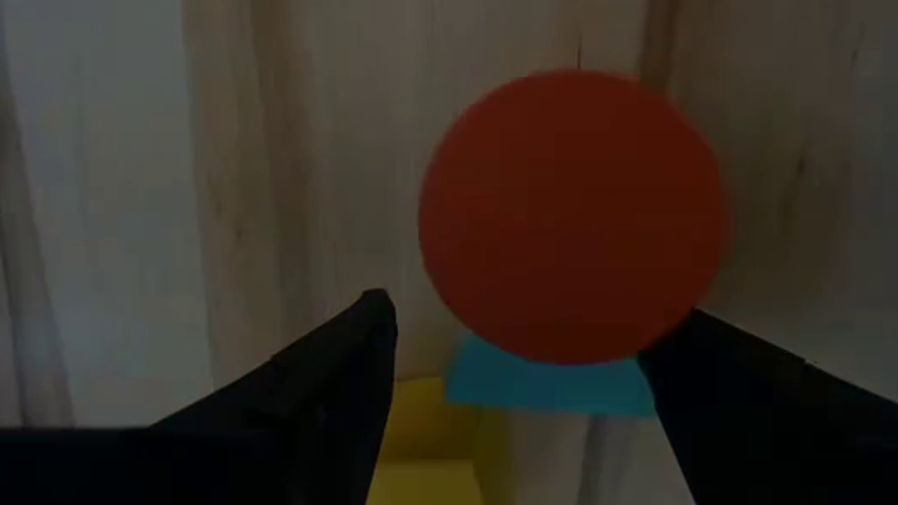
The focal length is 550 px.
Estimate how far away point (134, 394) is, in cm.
14.6
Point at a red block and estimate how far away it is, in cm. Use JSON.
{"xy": [572, 219], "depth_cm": 5.3}
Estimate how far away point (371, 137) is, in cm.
11.8
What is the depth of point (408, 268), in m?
0.125
